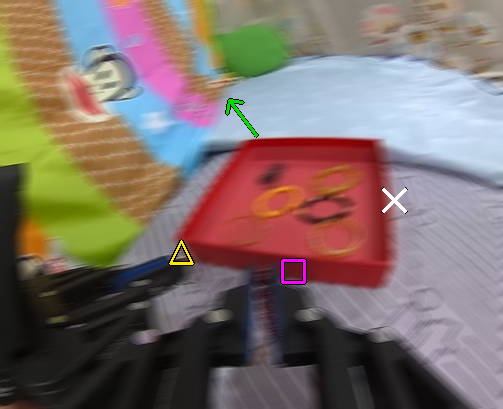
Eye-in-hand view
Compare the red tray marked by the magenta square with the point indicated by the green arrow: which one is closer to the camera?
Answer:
The red tray marked by the magenta square
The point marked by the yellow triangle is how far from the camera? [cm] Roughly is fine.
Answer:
32 cm
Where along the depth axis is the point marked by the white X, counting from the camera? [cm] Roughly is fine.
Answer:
29 cm
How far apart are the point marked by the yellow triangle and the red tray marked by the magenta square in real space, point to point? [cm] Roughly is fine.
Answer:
17 cm
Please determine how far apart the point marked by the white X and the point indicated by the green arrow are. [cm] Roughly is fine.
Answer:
56 cm
